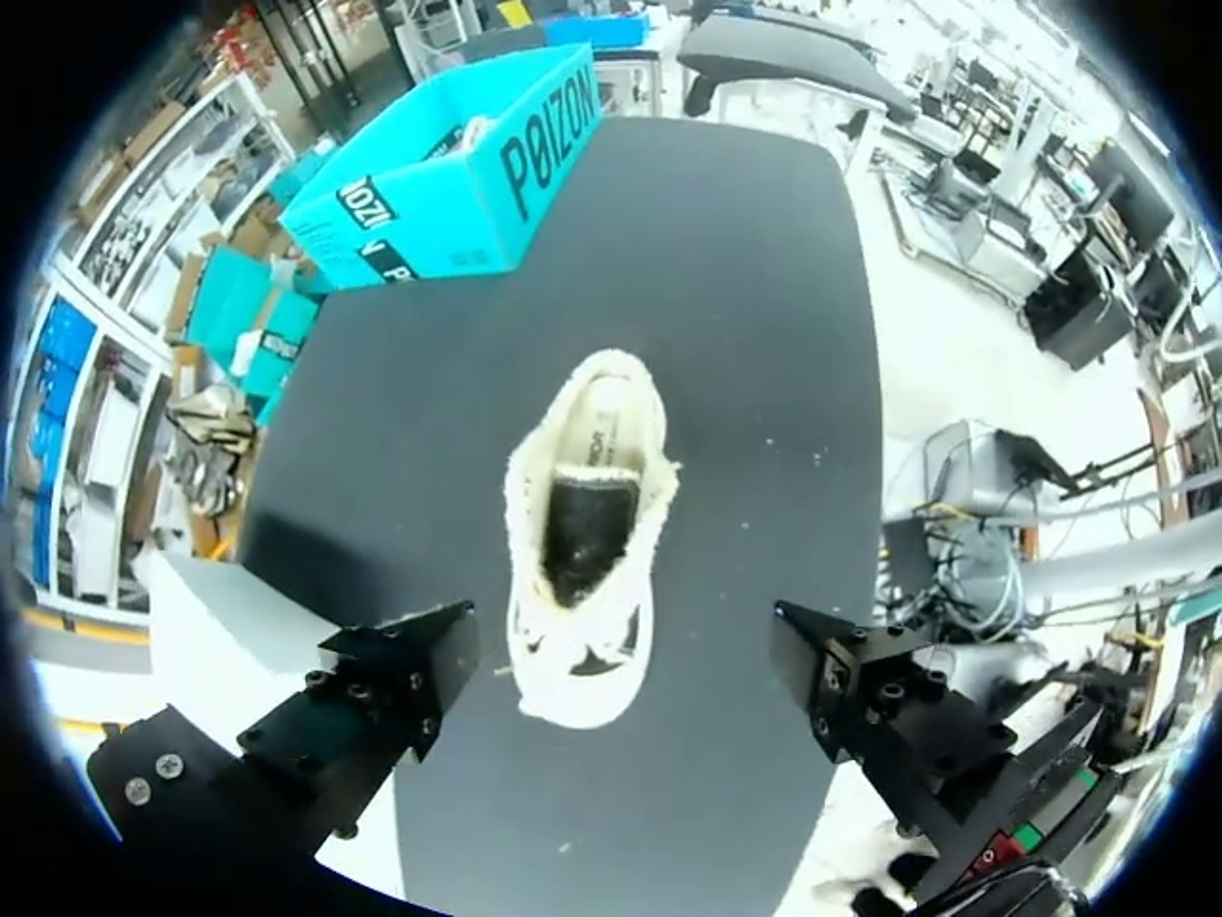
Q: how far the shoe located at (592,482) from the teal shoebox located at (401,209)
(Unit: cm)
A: Roughly 32.6 centimeters in a straight line.
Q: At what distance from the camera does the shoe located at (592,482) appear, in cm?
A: 23.4 centimeters or so.
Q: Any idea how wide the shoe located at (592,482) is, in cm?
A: It measures about 7.9 centimeters.
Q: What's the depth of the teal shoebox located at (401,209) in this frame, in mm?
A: Roughly 285 millimeters from the viewpoint.
